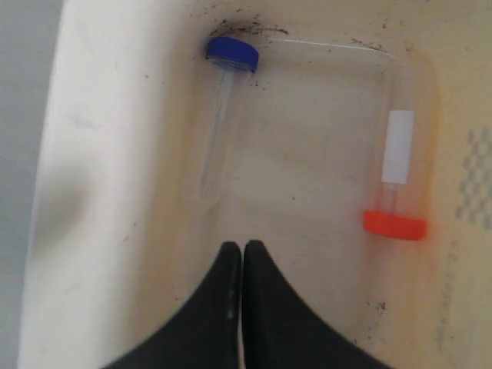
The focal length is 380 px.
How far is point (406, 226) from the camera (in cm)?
22.4
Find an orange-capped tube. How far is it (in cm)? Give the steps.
Pixel: (397, 225)
Edge pixels: (394, 238), (403, 68)
Size in the image = sqrt((403 - 394)^2 + (238 - 68)^2) = 170 px
True size ≈ 10.6 cm
Distance from the camera = focal length * true size / size in the image = 380 * 10.6 / 170 = 23.7 cm
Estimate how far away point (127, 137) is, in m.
0.186
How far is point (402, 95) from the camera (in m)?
0.239
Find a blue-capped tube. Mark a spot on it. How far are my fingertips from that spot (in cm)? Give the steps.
Where the fingertips would meet: pixel (243, 269), depth ≈ 12.0 cm
Blue-capped tube: pixel (230, 54), depth ≈ 23.3 cm
Ahead = object depth - fingertip depth = 23.3 - 12.0 = 11.3 cm
Right of the fingertips ≈ -0.8 cm
Down from the fingertips ≈ -10.3 cm
Straight-line distance = sqrt(ahead^2 + right^2 + down^2) = sqrt(11.3^2 + (-0.8)^2 + (-10.3)^2) = 15.3 cm
